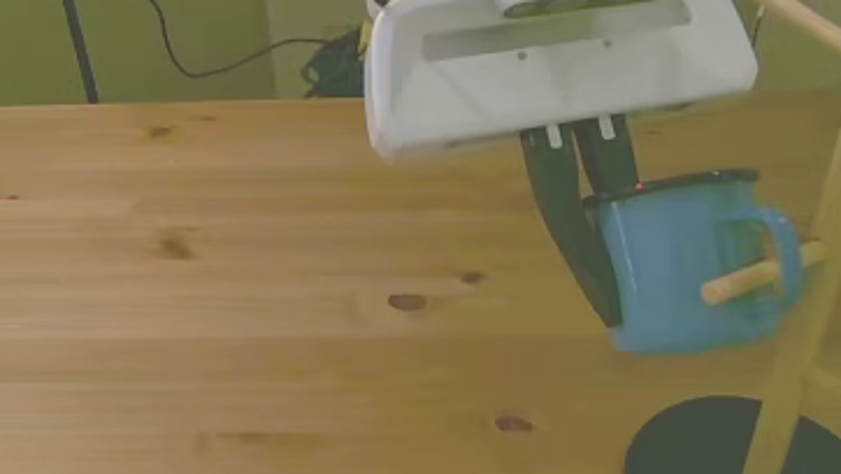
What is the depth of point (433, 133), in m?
0.447
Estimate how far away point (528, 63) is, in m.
0.448
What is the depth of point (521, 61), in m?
0.448
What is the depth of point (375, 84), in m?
0.435
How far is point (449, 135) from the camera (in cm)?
46.5
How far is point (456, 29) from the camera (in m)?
0.451
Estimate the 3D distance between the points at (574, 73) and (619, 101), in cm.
2.7
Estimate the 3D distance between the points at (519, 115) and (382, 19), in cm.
8.1
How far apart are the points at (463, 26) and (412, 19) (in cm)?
2.6
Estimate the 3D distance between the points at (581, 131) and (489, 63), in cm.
5.8
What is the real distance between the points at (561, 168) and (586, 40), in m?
0.066
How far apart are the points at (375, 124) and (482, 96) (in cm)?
5.3
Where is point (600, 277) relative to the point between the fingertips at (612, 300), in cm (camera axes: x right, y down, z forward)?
-0.8, -1.2, -0.9
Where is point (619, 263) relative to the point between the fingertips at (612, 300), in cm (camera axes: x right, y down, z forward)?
0.2, -1.9, -0.7
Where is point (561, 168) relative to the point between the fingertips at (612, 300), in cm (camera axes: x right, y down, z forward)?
-2.4, -6.4, 0.3
